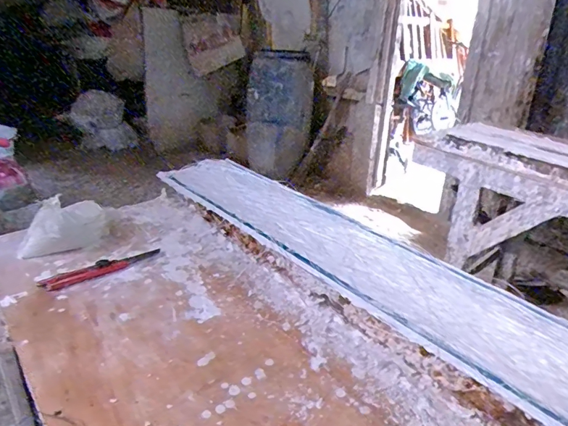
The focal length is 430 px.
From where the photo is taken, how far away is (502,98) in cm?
219.5

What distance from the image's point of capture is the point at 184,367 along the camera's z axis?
550 millimetres

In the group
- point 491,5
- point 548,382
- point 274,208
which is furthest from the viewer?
point 491,5

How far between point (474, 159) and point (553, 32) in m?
1.13

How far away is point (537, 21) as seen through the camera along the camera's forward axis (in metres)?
1.88

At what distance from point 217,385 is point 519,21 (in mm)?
2163

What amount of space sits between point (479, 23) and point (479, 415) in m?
2.18

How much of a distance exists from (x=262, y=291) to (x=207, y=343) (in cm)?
14.5

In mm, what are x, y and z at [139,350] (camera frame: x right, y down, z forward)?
(-192, 183, 571)

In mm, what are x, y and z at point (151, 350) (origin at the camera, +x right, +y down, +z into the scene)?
(-177, 183, 571)

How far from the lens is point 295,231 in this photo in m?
0.79

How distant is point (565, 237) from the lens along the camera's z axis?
217.9 centimetres

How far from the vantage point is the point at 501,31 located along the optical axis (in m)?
2.06

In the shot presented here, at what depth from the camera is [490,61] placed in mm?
2142

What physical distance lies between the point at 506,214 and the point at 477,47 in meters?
1.21

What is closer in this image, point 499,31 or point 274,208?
point 274,208

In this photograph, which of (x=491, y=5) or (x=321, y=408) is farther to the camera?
(x=491, y=5)

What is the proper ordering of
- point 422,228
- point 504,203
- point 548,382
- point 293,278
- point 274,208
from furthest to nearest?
point 422,228
point 504,203
point 274,208
point 293,278
point 548,382

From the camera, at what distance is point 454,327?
569mm

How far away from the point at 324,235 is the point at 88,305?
398 millimetres

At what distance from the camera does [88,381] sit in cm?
52.0

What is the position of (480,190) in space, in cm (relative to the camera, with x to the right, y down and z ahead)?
(65.4, -7.3, 143.0)

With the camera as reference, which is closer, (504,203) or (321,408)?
(321,408)
